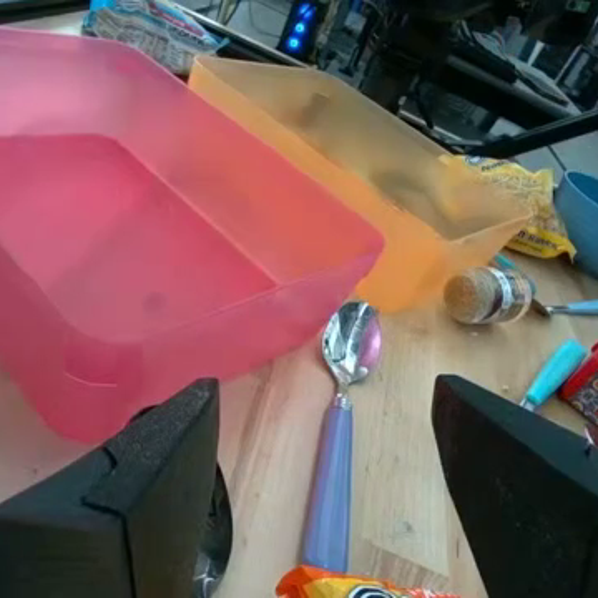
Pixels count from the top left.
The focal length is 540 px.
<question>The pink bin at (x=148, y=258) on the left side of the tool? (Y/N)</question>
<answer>Y</answer>
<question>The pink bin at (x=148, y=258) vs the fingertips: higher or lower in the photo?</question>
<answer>The pink bin at (x=148, y=258) is higher in the photo.</answer>
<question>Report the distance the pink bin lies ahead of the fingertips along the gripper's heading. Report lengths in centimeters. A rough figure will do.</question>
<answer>About 20 cm, forward only.</answer>
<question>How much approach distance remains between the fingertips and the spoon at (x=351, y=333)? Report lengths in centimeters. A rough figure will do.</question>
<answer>Approximately 19 cm.</answer>
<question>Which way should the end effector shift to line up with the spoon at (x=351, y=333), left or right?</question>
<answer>Confirmed: right.</answer>
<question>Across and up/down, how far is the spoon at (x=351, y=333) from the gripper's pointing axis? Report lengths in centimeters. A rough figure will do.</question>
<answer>Shift 3 cm to the right and 7 cm down.</answer>
